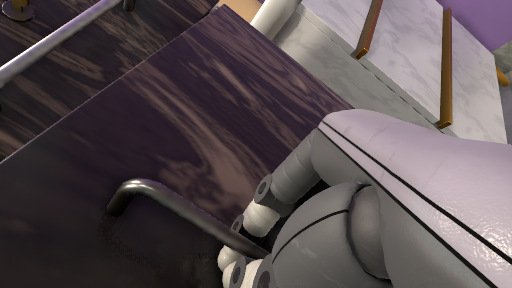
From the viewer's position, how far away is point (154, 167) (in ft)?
0.598

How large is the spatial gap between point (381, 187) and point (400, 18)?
852 millimetres

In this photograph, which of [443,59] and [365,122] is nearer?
[365,122]

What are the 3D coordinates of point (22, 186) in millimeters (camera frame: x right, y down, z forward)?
(-100, 18, 136)

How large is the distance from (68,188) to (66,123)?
0.129 feet

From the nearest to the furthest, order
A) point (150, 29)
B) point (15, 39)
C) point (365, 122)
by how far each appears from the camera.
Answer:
point (365, 122) < point (15, 39) < point (150, 29)

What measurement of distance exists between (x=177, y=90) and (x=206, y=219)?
0.127m

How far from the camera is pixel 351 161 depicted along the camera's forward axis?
9.0cm

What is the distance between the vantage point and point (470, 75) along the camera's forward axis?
858 mm

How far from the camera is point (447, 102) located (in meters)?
0.702

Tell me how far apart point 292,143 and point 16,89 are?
223 millimetres

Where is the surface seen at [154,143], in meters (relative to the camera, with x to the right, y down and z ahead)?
(-0.062, 0.000, 0.193)

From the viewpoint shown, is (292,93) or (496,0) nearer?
(292,93)

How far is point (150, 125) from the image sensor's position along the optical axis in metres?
0.200

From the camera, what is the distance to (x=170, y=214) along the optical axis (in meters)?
0.169

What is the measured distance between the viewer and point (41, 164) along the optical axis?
0.480 ft

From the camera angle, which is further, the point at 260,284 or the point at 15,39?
the point at 15,39

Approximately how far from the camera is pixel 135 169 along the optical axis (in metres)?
0.174

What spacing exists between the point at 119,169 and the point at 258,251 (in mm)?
84

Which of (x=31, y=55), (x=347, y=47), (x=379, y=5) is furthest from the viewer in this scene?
(x=379, y=5)

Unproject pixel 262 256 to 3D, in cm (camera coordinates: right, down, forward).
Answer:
(0.3, 5.2, 14.7)

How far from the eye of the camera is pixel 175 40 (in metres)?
0.280

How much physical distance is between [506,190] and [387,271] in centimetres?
2.9
